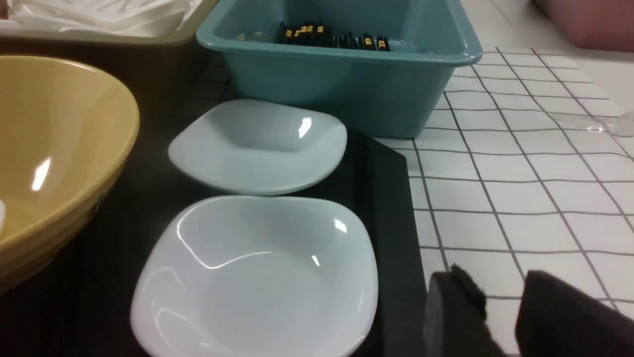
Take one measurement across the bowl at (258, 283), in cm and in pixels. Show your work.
True size ≈ 12.7 cm
Opposite edges: (140, 276), (377, 276)
Size in the image = 377 - 140 = 237 px
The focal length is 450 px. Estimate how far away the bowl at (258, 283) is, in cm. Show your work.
Distance = focal length · true size / size in the image = 450 · 12.7 / 237 = 24.1 cm
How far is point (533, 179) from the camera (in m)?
0.373
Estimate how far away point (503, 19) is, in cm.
69.0
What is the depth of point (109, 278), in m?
0.272
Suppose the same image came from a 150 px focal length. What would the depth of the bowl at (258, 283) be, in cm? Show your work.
Distance = focal length · true size / size in the image = 150 · 12.7 / 237 = 8.0 cm
